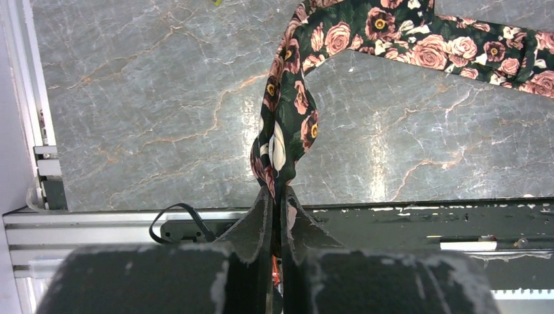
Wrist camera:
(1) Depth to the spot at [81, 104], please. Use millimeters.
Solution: The spot at [81, 104] has a depth from the camera of 344 mm.
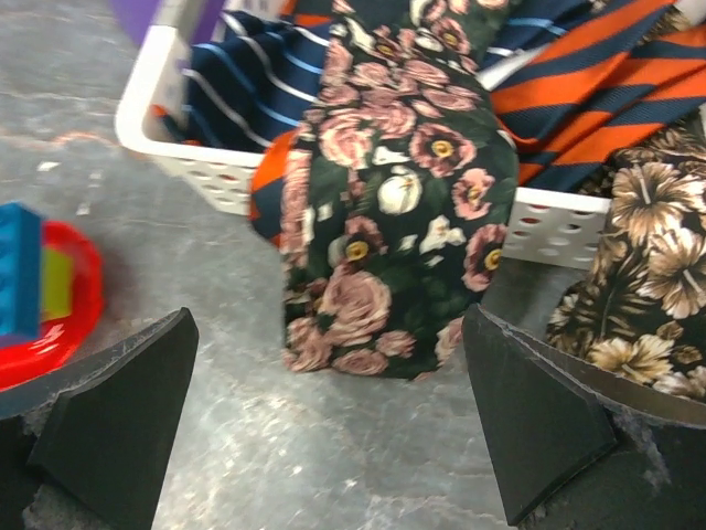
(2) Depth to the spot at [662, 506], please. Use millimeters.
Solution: The spot at [662, 506] has a depth from the camera of 63 mm.
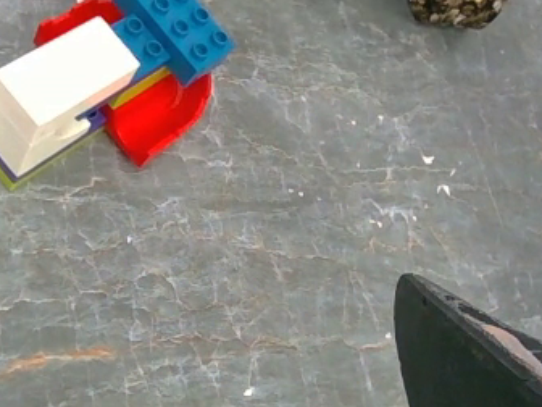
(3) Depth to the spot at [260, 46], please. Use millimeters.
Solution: The spot at [260, 46] has a depth from the camera of 480 mm.
